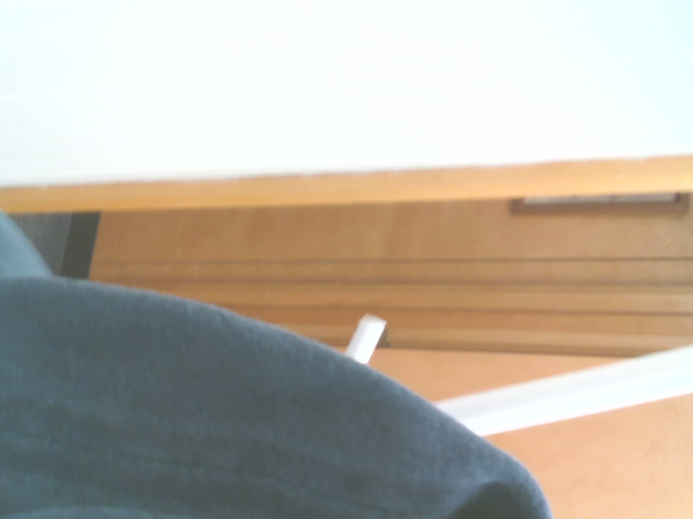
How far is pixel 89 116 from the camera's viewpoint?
0.635 metres

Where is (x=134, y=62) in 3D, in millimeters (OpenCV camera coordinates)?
(-174, -157, 542)

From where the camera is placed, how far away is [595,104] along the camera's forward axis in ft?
1.755

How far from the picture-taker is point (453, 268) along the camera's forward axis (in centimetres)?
162.7

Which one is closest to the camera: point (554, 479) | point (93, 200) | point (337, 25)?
point (337, 25)

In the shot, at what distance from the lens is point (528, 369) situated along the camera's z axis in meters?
1.443

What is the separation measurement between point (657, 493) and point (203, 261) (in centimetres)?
123.5

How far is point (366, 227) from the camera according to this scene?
174.8 centimetres

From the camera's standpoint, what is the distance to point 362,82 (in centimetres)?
53.7

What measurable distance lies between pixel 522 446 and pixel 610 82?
1.109m

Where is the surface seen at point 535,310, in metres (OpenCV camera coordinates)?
(0.435, 0.133, 1.527)

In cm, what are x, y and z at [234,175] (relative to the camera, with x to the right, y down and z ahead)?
(-12.6, -8.7, 72.8)

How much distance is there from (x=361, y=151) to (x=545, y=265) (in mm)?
1035

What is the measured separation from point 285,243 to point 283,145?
1151mm

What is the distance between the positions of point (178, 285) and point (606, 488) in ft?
3.836

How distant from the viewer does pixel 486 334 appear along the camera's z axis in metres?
1.535

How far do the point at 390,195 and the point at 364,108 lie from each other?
0.130 metres

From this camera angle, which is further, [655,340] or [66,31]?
[655,340]

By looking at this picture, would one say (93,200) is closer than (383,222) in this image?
Yes

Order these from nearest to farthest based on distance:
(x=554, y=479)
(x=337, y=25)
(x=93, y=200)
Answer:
(x=337, y=25)
(x=93, y=200)
(x=554, y=479)

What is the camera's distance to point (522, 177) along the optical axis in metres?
0.636

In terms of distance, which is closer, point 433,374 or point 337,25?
point 337,25

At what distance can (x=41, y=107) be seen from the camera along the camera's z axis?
0.629 metres
